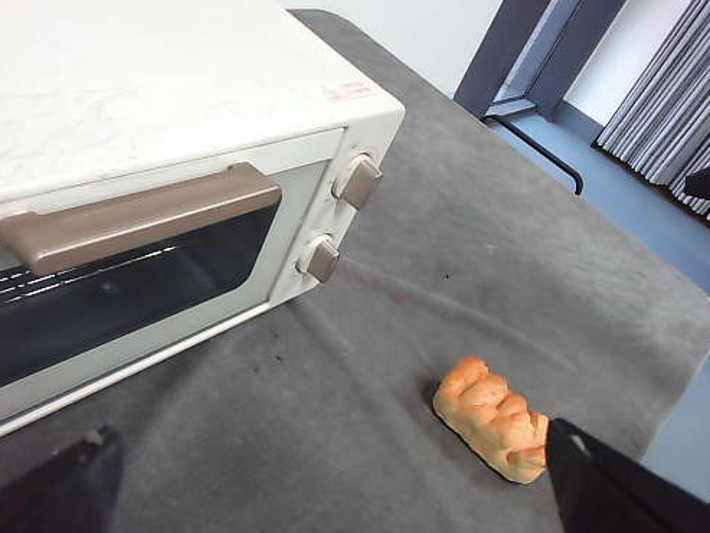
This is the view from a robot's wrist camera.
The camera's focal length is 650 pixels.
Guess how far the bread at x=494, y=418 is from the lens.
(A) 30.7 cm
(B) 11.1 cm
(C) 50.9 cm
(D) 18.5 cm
(C) 50.9 cm
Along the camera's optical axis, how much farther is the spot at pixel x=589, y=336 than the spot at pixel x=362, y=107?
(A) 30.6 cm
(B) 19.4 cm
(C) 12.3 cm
(A) 30.6 cm
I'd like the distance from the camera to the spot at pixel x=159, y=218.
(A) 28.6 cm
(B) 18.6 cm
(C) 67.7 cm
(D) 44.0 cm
(A) 28.6 cm
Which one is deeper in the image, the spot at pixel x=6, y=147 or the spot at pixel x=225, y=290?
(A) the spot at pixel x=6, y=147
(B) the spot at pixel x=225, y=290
(B) the spot at pixel x=225, y=290
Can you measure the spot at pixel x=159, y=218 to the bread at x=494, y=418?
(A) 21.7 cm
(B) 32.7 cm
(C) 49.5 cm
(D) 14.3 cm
(B) 32.7 cm
